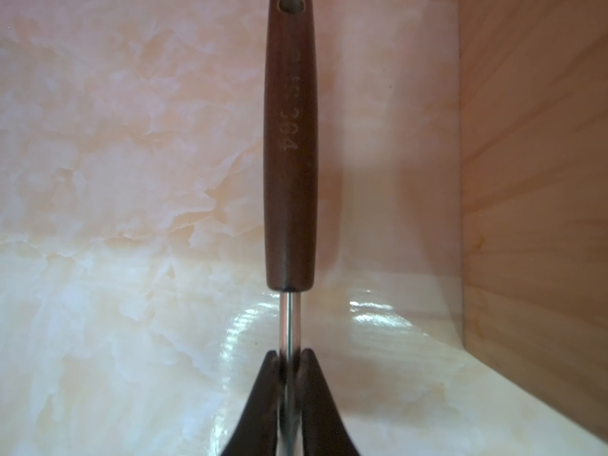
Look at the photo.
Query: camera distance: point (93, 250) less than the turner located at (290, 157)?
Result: no
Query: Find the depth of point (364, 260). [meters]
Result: 0.118m
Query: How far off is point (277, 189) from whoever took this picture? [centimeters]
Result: 8.6cm
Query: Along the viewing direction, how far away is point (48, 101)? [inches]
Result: 5.6in
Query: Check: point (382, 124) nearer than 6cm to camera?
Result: no
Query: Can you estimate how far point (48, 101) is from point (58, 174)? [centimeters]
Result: 4.7cm
